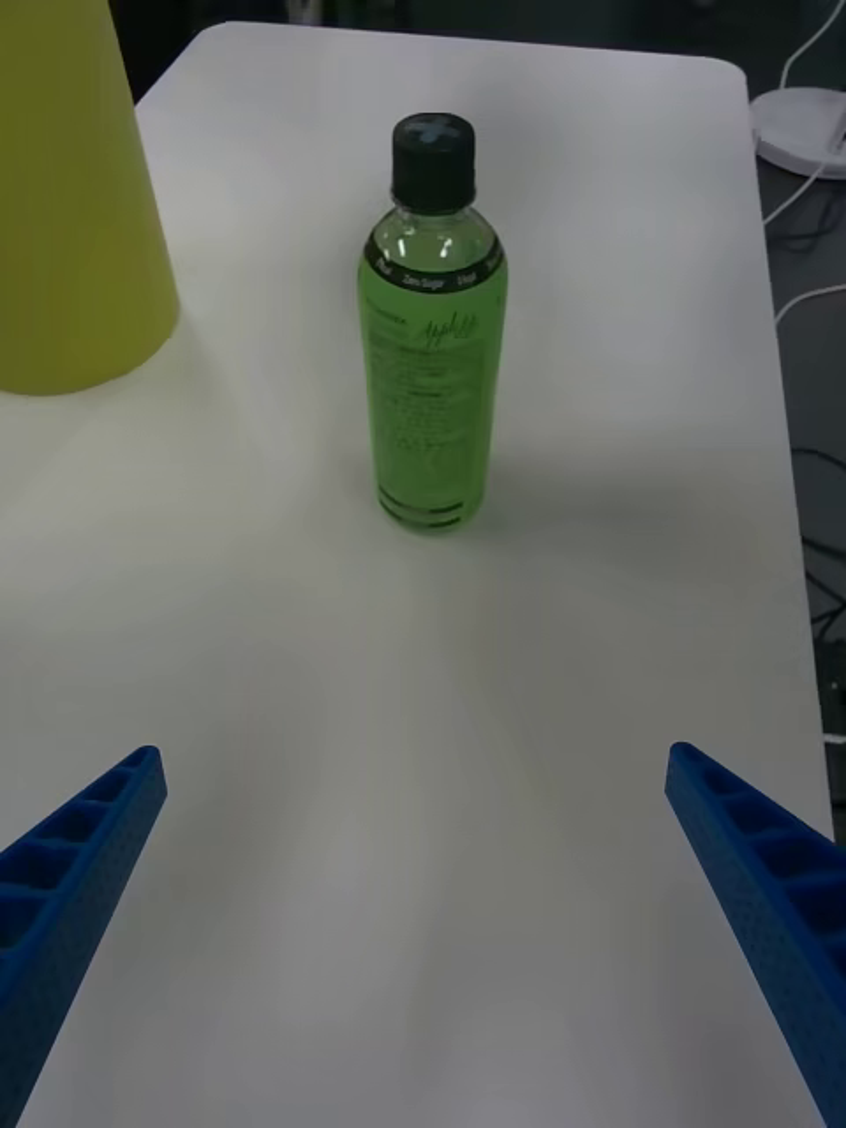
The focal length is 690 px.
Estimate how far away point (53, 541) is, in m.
0.399
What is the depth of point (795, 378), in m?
1.628
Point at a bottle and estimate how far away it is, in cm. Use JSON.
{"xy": [432, 288], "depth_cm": 26.4}
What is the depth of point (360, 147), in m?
0.642
